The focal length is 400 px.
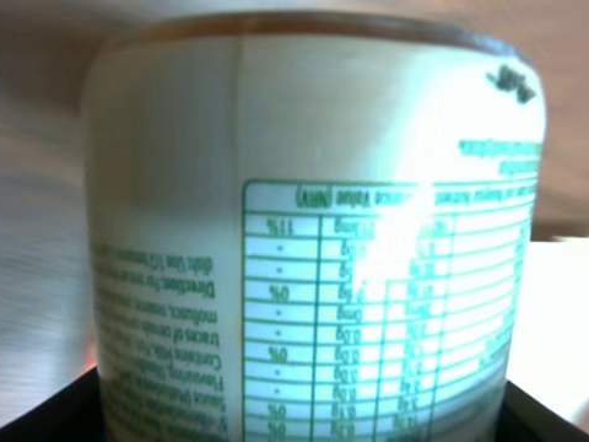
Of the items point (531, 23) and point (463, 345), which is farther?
point (531, 23)

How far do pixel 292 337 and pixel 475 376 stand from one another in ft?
0.100

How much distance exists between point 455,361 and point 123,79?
0.061 meters

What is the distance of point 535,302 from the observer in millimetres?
226

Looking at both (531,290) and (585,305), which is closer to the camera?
(531,290)

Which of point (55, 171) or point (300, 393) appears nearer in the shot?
point (300, 393)

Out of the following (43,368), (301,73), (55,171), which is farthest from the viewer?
(43,368)

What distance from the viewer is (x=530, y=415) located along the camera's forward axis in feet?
0.202

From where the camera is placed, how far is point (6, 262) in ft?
0.433

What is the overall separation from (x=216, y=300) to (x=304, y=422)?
0.020m

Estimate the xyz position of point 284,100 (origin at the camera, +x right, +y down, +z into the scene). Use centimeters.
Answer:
(-0.1, -1.4, 4.7)

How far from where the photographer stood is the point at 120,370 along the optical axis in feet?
0.200

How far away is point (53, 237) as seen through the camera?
5.31 inches

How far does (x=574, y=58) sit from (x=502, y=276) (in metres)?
0.210

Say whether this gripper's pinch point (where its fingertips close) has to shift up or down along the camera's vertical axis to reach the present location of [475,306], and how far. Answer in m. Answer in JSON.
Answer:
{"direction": "up", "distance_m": 0.022}

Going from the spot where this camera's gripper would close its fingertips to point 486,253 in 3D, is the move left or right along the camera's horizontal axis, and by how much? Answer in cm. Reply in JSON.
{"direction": "right", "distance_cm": 2.8}

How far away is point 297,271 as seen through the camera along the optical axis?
0.164 feet

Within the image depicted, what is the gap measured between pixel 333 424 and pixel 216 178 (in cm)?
3.6

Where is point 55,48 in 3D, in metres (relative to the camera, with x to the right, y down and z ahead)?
(-0.069, -0.050, 0.116)

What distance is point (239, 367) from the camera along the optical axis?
5.3 centimetres

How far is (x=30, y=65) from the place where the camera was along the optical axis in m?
0.115

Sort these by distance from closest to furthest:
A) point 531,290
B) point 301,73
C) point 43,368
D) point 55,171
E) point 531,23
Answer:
point 301,73 < point 55,171 < point 43,368 < point 531,23 < point 531,290

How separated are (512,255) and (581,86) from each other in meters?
0.216

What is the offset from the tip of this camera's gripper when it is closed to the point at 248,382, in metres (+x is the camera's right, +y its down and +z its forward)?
(-0.006, -0.013, -0.043)

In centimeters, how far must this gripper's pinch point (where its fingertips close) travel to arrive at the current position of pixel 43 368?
11.3

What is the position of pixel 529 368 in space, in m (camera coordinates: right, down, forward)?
(0.152, 0.095, 0.253)

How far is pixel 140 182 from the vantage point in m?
0.053
